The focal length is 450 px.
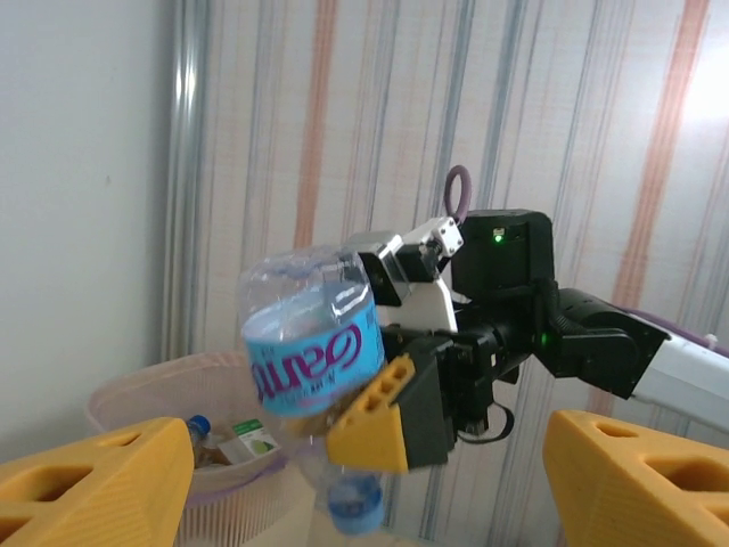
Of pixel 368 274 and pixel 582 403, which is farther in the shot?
pixel 582 403

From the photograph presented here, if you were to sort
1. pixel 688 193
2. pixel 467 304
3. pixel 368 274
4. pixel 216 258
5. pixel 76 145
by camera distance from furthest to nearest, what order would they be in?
1. pixel 216 258
2. pixel 76 145
3. pixel 688 193
4. pixel 467 304
5. pixel 368 274

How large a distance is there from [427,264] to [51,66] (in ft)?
2.232

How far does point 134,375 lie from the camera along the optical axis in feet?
1.853

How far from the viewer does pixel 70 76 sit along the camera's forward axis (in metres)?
0.659

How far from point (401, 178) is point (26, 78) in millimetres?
553

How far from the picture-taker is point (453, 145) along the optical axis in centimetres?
69.7

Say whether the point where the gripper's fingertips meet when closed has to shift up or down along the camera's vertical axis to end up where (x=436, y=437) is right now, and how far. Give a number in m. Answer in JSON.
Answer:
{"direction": "down", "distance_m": 0.053}

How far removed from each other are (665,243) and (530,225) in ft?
1.458

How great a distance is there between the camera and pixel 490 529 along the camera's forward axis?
767 millimetres

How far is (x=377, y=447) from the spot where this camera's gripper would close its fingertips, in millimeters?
130

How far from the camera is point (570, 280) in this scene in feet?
2.210

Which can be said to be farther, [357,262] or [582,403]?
[582,403]

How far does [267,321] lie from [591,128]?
61.9 cm

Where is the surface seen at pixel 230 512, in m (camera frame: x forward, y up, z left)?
(0.429, -0.236, 0.126)

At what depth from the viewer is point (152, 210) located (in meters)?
0.866

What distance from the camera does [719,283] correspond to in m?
0.616

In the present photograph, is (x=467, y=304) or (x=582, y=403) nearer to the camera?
(x=467, y=304)

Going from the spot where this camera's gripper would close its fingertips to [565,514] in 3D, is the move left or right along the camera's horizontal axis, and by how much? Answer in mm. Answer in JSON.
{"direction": "right", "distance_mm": 39}

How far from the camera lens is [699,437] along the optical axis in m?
0.648

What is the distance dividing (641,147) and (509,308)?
0.457m

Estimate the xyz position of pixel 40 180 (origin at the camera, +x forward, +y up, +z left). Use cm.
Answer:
(64.8, 13.3, 47.1)

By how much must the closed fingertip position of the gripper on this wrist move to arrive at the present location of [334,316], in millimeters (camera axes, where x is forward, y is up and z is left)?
(108, 14, 12)

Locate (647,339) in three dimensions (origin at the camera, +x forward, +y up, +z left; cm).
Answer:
(30.9, -4.8, -20.2)

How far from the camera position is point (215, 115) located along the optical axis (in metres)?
0.812

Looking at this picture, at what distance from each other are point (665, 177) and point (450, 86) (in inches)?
13.20

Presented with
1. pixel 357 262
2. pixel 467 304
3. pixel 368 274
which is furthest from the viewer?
pixel 467 304
